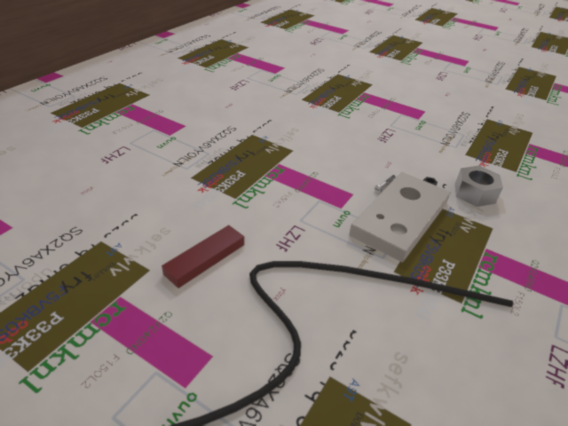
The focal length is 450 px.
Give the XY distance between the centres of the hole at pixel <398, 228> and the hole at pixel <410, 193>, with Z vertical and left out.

5.6 cm

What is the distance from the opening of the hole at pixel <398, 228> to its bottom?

0.5 cm

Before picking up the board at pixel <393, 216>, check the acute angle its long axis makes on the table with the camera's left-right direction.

54 degrees

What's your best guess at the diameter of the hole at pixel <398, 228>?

1.5 cm

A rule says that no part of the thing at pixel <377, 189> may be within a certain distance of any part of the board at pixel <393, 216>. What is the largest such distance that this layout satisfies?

0.5 cm

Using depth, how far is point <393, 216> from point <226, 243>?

15.0 cm

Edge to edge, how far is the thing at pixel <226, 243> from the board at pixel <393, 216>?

9.3 cm

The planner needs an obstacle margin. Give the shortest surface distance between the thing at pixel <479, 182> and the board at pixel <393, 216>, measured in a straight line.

1.5 cm

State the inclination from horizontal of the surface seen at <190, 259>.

0 degrees

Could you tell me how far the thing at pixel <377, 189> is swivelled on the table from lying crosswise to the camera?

48 degrees

